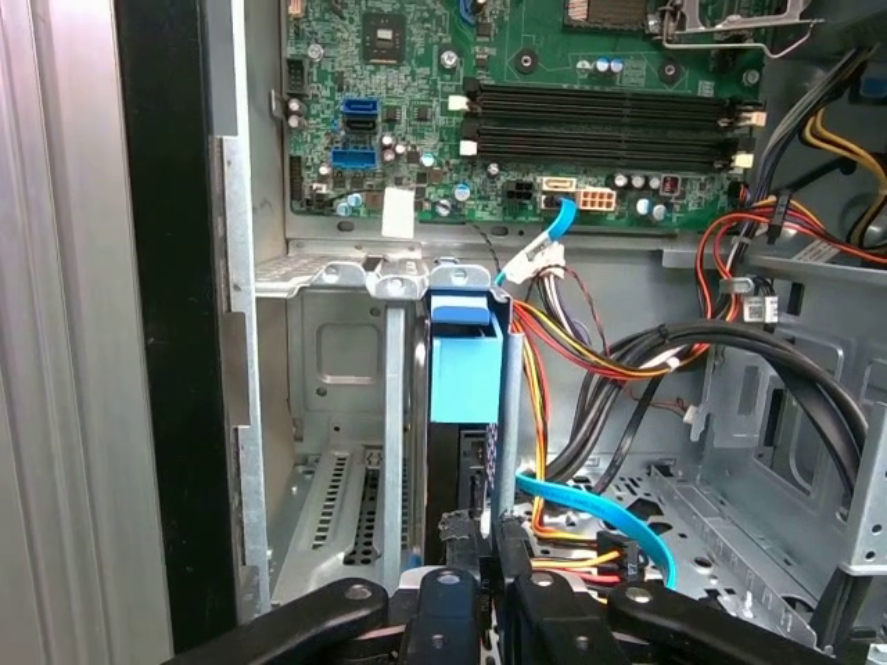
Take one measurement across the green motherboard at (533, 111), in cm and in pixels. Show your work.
Actual size ≈ 23.1 cm
Edges: (288, 103), (738, 118)
Apparent size = √((738 - 288)² + (118 - 103)²) = 450 px
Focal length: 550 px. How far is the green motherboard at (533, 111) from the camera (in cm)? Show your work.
Depth = focal length · actual size / apparent size = 550 · 23.1 / 450 = 28.2 cm
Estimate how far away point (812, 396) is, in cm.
22.7
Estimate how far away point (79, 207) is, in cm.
29.9
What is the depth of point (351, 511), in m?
0.256
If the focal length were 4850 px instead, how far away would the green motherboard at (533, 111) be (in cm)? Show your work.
Depth = focal length · actual size / apparent size = 4850 · 23.1 / 450 = 249.0 cm
